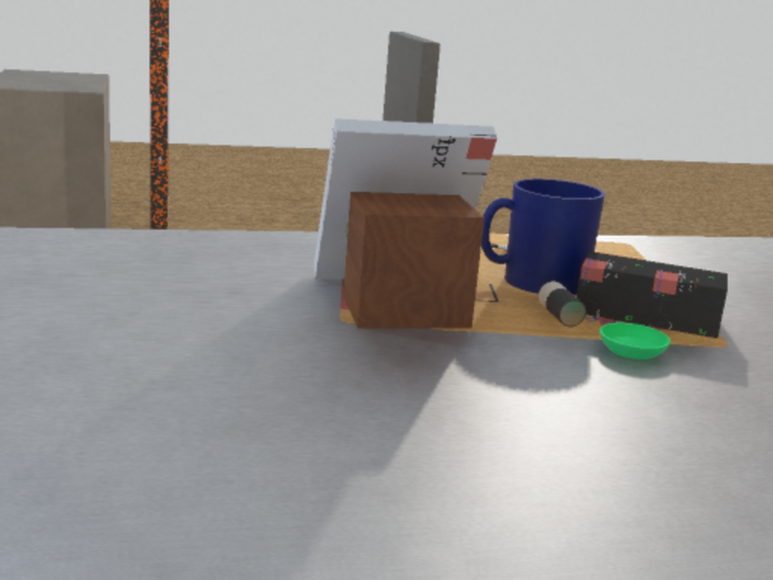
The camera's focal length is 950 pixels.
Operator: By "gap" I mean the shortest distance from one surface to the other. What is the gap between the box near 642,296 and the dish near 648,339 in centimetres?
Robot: 4.0
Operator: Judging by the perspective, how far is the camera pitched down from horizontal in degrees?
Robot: 18
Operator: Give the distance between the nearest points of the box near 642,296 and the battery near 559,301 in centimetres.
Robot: 0.6
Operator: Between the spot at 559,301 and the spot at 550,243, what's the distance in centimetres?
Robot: 8.5
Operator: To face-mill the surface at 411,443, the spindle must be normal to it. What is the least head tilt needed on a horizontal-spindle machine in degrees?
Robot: 90
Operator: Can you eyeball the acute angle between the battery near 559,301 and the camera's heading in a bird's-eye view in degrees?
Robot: 14
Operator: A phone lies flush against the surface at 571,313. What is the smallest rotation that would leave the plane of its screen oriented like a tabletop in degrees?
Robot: 90
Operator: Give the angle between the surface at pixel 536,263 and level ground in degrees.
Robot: 88
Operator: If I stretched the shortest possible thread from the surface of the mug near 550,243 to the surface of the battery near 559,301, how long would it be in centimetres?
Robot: 3.4
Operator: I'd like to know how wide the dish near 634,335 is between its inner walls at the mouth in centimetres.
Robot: 5.5
